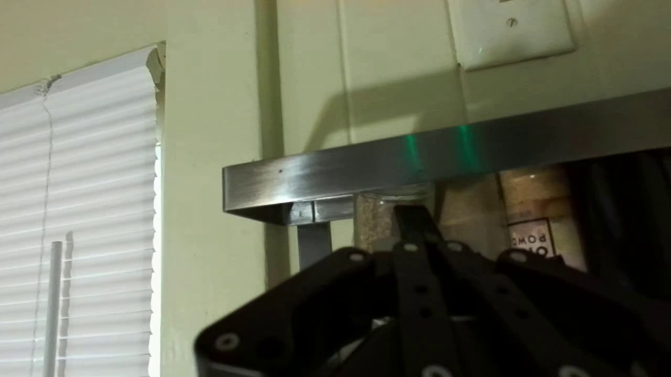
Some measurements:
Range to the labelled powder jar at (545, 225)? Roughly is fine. About 19 centimeters from the camera.
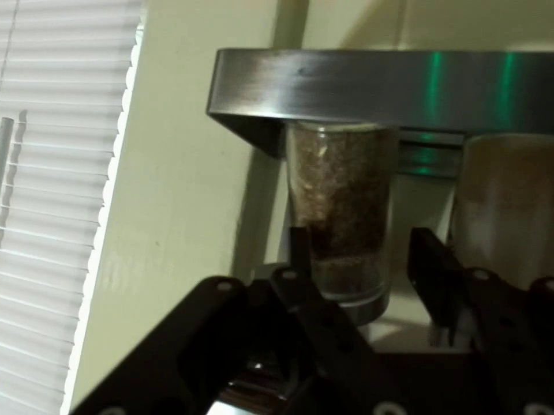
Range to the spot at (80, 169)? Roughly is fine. About 39 centimeters from the camera.
